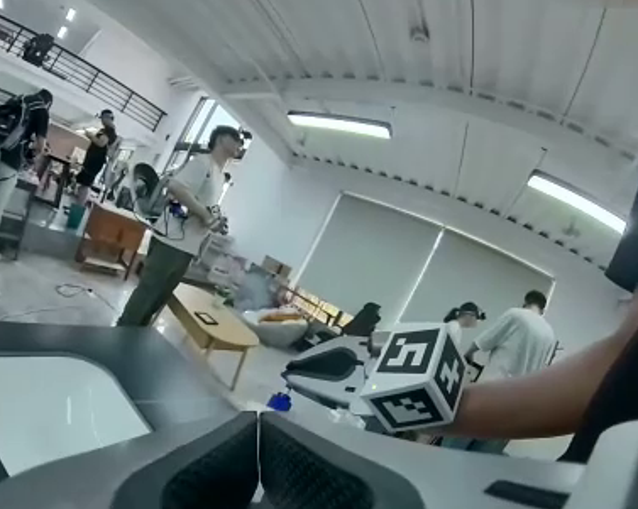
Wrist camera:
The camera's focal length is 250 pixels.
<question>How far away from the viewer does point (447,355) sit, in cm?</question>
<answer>21.9 centimeters</answer>
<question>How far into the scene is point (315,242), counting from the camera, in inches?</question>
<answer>171.1 inches</answer>
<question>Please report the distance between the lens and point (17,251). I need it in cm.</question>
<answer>133.0 centimeters</answer>
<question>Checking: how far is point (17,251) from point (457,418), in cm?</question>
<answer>305.2 centimeters</answer>
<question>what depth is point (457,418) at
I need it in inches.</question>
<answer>9.5 inches</answer>
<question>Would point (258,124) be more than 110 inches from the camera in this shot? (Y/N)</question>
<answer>Y</answer>
